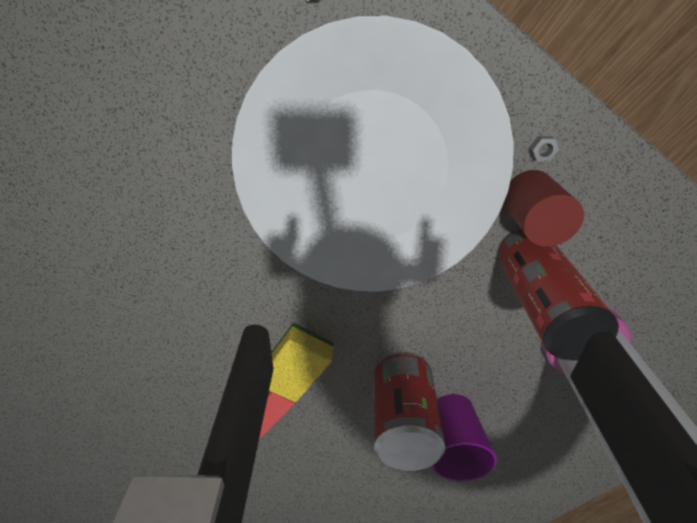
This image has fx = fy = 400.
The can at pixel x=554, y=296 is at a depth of 30 centimetres.
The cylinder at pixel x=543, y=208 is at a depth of 32 centimetres.
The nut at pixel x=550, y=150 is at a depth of 35 centimetres.
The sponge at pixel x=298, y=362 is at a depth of 46 centimetres.
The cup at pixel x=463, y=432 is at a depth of 47 centimetres.
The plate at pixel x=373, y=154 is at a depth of 36 centimetres.
